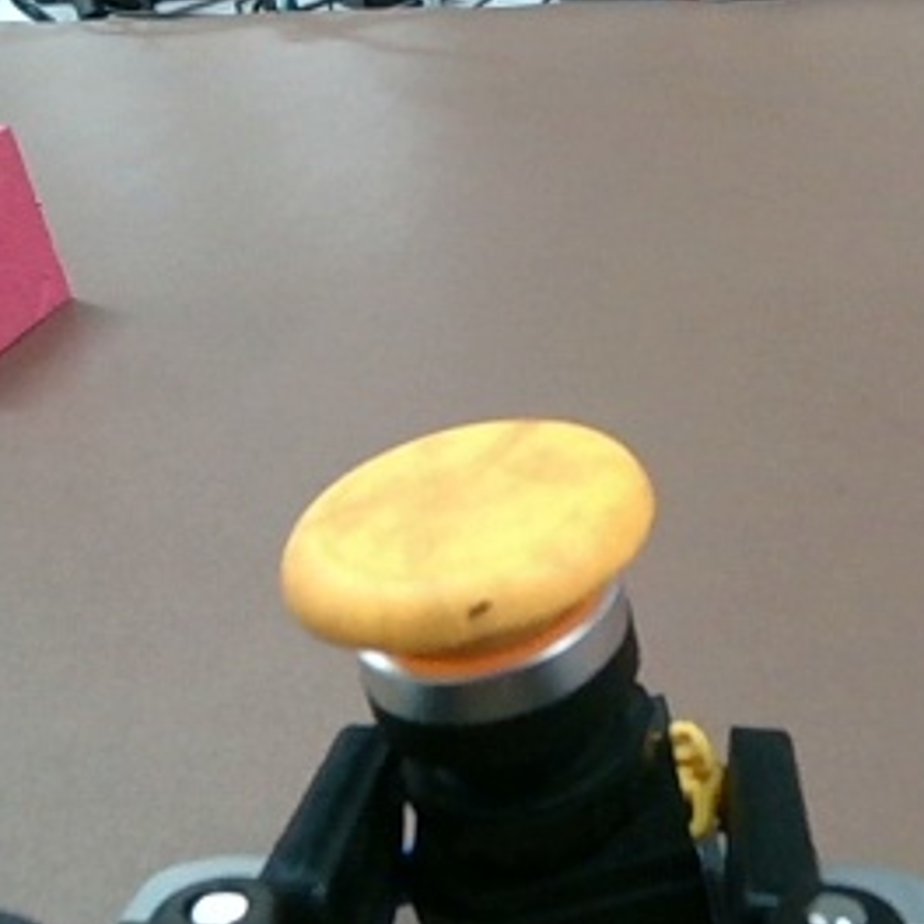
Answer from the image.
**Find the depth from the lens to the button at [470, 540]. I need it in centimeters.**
13.2 cm

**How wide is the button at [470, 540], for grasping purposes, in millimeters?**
37 mm

